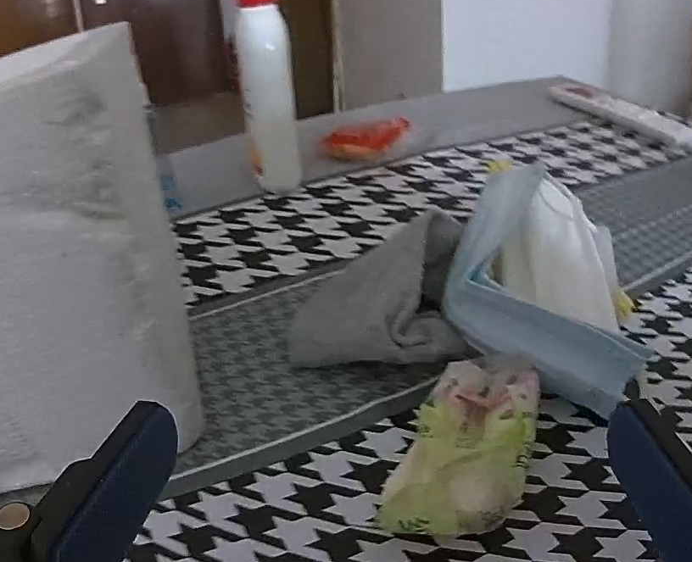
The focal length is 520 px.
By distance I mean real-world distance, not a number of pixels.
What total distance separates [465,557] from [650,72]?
7.122 ft

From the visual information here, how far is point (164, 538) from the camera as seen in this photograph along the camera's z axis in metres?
0.177

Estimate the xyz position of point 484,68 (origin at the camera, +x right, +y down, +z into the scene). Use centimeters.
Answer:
(41.3, -64.3, 144.5)

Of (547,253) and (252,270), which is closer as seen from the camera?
(547,253)

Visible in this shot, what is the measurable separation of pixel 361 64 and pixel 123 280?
6.306ft

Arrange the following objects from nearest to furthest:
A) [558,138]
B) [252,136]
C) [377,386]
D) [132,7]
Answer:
[377,386] → [252,136] → [558,138] → [132,7]

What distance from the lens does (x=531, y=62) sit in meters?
1.493

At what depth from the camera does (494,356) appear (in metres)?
0.210

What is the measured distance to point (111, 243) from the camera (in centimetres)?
15.3

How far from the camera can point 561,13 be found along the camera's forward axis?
143.5 centimetres

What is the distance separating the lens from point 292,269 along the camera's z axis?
1.051ft

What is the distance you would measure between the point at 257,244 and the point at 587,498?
10.12 inches

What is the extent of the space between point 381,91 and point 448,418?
1.790m

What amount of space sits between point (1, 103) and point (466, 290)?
180 millimetres

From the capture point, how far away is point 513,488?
0.153 m

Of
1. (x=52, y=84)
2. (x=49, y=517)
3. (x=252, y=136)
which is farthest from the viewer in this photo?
(x=252, y=136)

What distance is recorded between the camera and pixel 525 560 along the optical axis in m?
0.157

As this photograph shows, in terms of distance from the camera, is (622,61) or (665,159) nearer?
(665,159)

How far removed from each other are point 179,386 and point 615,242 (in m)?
0.277

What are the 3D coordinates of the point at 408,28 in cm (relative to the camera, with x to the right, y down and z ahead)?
(18.6, -79.3, 149.8)

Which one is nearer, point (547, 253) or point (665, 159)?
point (547, 253)

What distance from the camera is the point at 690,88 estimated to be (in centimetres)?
186.9

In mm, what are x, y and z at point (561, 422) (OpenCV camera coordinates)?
(92, 62, 205)
